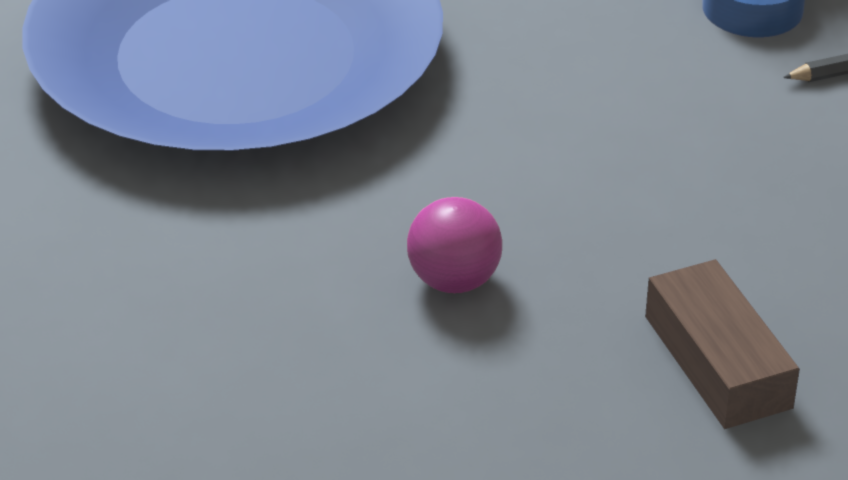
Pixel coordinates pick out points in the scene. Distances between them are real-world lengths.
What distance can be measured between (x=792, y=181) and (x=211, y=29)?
0.948ft

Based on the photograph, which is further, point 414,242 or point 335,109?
point 335,109

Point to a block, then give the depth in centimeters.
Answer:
[721, 344], 83.6 centimeters

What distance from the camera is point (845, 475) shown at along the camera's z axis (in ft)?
2.67

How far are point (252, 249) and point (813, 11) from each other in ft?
1.05

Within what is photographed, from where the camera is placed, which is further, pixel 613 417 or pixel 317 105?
pixel 317 105

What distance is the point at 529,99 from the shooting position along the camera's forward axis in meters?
0.99

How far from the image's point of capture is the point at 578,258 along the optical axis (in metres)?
0.91

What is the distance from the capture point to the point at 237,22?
1.04 meters

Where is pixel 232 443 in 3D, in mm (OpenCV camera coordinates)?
(-74, 79, 827)

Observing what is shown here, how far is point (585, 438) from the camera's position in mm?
829

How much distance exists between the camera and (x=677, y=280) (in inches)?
34.05

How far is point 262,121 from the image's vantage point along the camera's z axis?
3.200ft

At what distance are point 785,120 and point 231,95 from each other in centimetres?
25.6

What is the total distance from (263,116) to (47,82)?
9.9 centimetres

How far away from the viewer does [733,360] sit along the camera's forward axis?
829 millimetres

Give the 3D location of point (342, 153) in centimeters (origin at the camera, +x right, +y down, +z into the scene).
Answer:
(-3.7, -3.9, 96.4)

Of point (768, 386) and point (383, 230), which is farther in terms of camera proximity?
point (383, 230)
